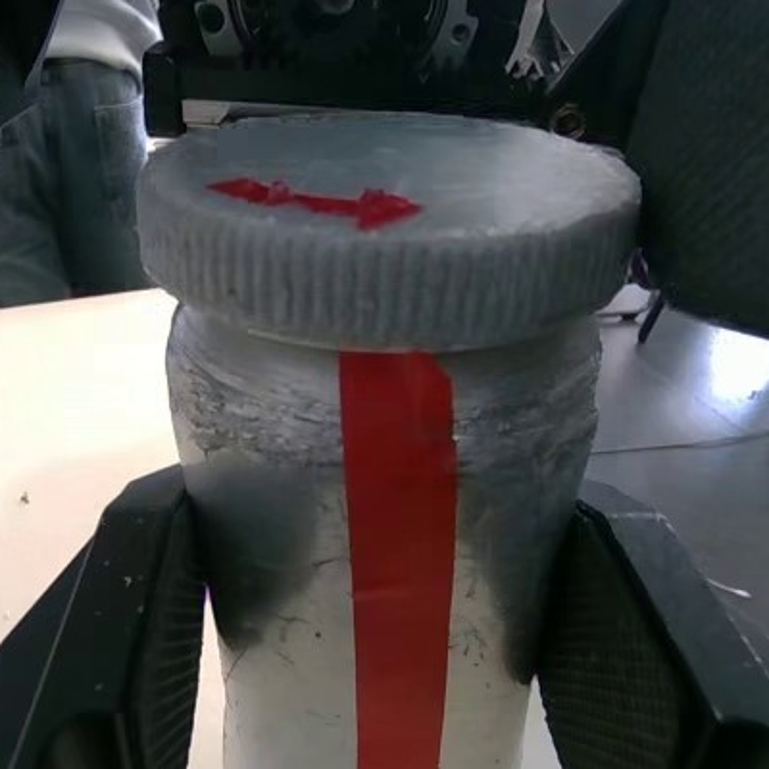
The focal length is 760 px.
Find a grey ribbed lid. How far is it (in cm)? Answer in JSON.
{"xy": [516, 243], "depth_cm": 5.7}
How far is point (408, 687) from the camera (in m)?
0.08
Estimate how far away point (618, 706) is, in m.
0.07
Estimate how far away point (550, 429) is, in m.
0.07
